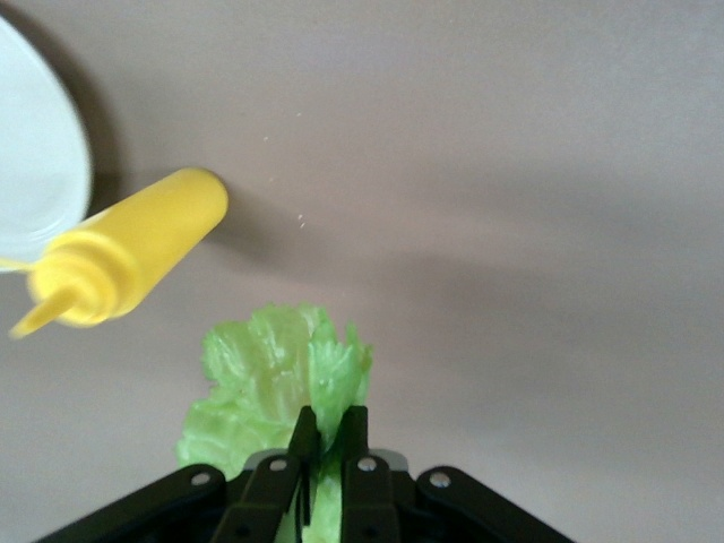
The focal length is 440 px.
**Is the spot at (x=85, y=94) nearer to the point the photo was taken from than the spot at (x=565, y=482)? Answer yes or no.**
yes

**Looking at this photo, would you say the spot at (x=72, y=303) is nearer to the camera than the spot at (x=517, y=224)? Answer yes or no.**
yes

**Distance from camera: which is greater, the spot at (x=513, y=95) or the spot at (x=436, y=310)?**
the spot at (x=436, y=310)

